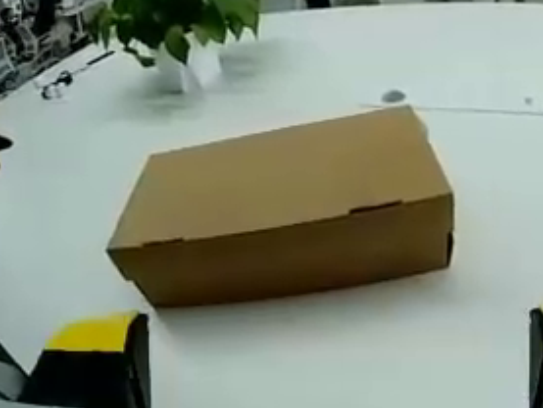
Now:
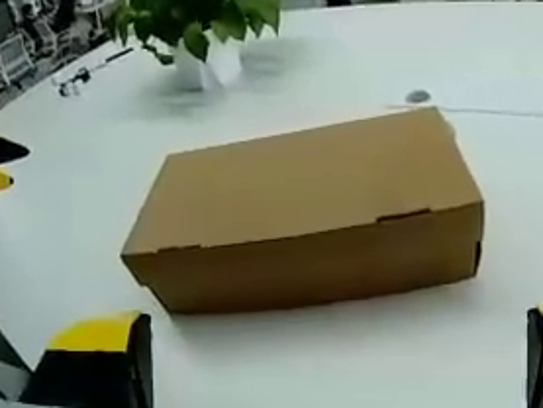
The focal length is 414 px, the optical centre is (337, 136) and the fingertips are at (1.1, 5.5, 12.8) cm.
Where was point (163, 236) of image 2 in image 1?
[147, 231]
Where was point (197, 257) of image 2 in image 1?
[179, 251]
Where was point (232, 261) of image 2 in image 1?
[213, 254]
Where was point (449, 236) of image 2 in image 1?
[419, 227]
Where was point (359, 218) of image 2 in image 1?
[333, 211]
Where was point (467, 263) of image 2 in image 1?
[439, 254]
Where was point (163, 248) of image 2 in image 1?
[147, 242]
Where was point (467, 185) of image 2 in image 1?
[437, 179]
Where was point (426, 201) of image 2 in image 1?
[398, 194]
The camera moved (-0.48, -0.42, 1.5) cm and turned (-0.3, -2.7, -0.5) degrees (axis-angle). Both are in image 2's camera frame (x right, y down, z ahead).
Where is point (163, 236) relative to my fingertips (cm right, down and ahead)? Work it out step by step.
In image 1: (147, 231)
Lens distortion: too large to triangulate
Depth: about 31.8 cm
Right of the camera: about -14.5 cm
Down from the camera: about 8.4 cm
From the fingertips = (right, down, depth) - fingertips = (-14.5, 8.4, 31.8) - (1.1, 5.5, 12.8) = (-15.6, 2.9, 19.0) cm
Would the fingertips close on that exact spot? no
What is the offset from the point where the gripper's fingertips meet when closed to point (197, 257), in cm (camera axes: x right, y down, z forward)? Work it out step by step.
In image 1: (179, 251)
Lens distortion: large, but it mostly cancels out here
Corrected for the turn = (179, 251) rotated by (0.3, 2.7, 0.5) degrees = (200, 246)
Disparity in y = 246 - 257 = -11 px
Pixels from centre = 246 - 136 = 110 px
Depth = (focal length * move down - pixels from centre * move ahead) / disparity = (414 * (-0.42) - 110 * 1.5) / (-11) = (-173.88 - 165) / (-11) = -338.88 / (-11) = 30.8 cm
Right of the camera: about -11.2 cm
Down from the camera: about 9.7 cm
From the fingertips = (right, down, depth) - fingertips = (-11.2, 9.7, 30.8) - (1.1, 5.5, 12.8) = (-12.3, 4.2, 18.0) cm
Would the fingertips close on that exact spot? no
